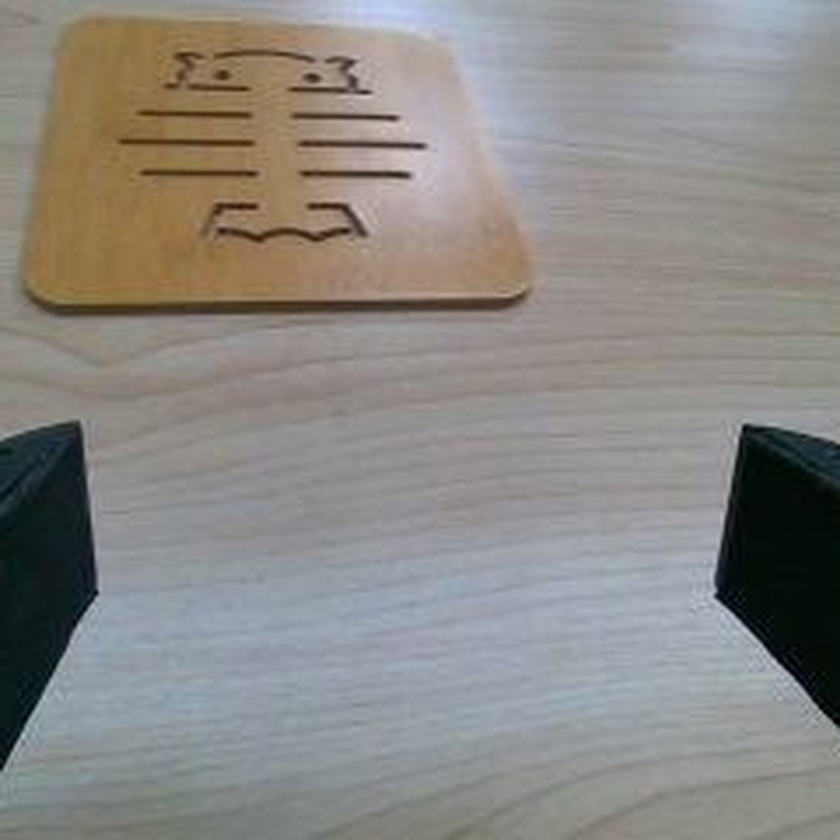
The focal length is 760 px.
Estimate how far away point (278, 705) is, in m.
0.145
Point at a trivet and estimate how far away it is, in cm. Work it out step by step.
Position in the image: (278, 166)
Edges: (40, 162), (491, 162)
Size in the image = 491 − 40 = 451 px
True size ≈ 13.9 cm
Distance from the camera = focal length × true size / size in the image = 760 × 13.9 / 451 = 23.4 cm
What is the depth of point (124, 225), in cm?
21.1
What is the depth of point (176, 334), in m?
0.195
